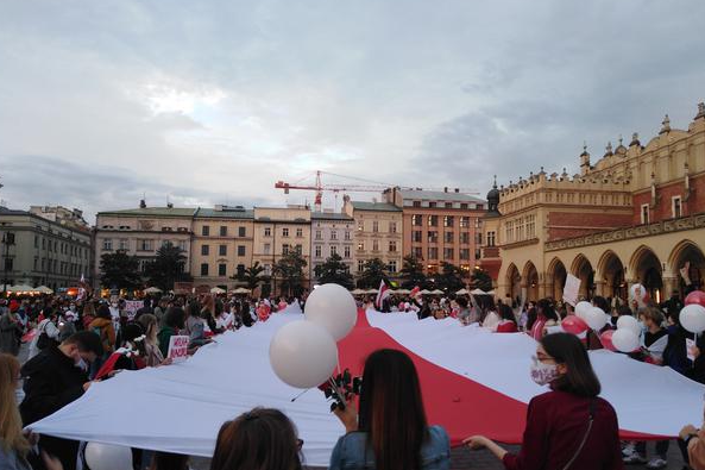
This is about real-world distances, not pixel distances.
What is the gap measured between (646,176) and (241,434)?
144 ft

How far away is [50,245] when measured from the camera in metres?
66.7

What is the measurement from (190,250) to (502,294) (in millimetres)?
44998

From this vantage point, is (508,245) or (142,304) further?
(508,245)

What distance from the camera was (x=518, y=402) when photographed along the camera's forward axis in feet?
16.6

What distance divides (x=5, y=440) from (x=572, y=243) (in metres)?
38.7

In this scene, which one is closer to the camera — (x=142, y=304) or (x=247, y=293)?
(x=142, y=304)

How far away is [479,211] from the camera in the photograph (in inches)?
3120

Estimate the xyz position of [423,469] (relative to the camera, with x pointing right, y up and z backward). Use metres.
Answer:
(0.31, -1.02, -2.17)

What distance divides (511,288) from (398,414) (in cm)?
4768

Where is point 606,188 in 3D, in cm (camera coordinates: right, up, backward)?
(2109, 383, -4156)

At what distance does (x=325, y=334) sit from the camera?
10.6ft

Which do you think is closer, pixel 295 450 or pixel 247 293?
pixel 295 450

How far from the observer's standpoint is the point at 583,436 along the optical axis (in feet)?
8.14

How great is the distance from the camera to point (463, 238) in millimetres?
77876

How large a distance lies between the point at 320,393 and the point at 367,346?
494 centimetres

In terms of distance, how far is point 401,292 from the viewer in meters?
48.8

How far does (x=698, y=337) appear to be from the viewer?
6099mm

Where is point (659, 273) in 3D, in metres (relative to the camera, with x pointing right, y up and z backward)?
(19.87, -2.47, -32.30)

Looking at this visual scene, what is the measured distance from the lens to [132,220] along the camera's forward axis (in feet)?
235

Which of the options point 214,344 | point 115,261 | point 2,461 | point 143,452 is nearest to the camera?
point 2,461

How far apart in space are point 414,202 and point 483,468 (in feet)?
239

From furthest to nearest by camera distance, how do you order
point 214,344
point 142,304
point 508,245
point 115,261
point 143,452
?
point 115,261
point 508,245
point 142,304
point 214,344
point 143,452
